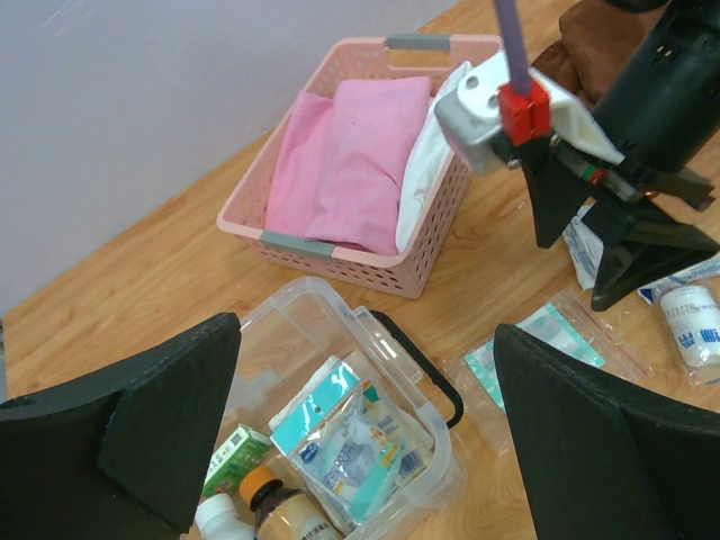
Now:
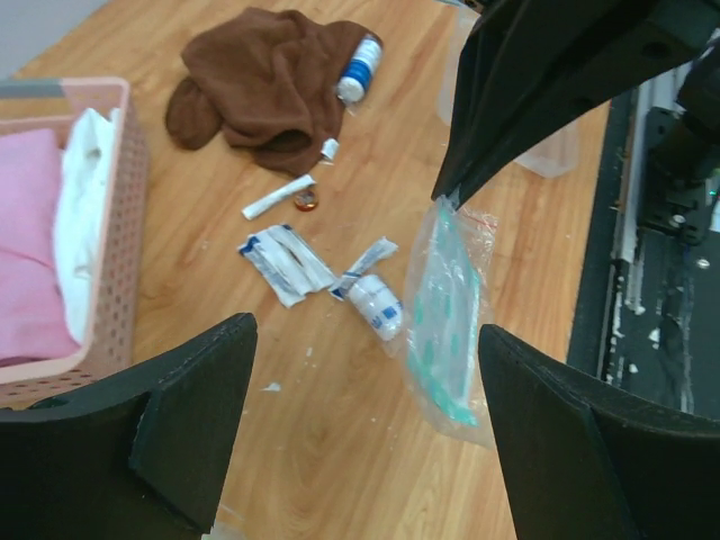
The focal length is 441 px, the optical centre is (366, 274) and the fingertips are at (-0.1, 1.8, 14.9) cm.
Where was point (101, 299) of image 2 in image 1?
[426, 223]
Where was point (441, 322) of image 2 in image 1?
out of view
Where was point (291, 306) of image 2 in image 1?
[588, 289]
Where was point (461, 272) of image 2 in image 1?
out of view
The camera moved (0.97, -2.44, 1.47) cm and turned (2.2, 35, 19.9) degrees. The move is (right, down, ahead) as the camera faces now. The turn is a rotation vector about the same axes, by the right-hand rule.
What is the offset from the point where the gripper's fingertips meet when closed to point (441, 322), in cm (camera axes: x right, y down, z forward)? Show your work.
Match in image 1: out of view, so can't triangulate
Estimated depth ≈ 17.8 cm
Right of the camera = (x − centre x) × depth / focal length = (441 − 366) × 17.8 / 441 = 3.0 cm
Down from the camera = (y − centre y) × depth / focal length = (322 − 274) × 17.8 / 441 = 1.9 cm
From the fingertips = (right, down, depth) − fingertips = (3.0, 1.9, 17.8) − (-0.1, 1.8, 14.9) = (3.1, 0.1, 2.9) cm
Between the fingers? no
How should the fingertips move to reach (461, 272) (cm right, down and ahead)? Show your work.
Match in image 1: out of view, so can't triangulate
Estimated depth ≈ 20.0 cm
Right of the camera = (x − centre x) × depth / focal length = (461 − 366) × 20.0 / 441 = 4.3 cm
Down from the camera = (y − centre y) × depth / focal length = (272 − 274) × 20.0 / 441 = -0.1 cm
From the fingertips = (right, down, depth) − fingertips = (4.3, -0.1, 20.0) − (-0.1, 1.8, 14.9) = (4.4, -1.9, 5.1) cm
Between the fingers? no
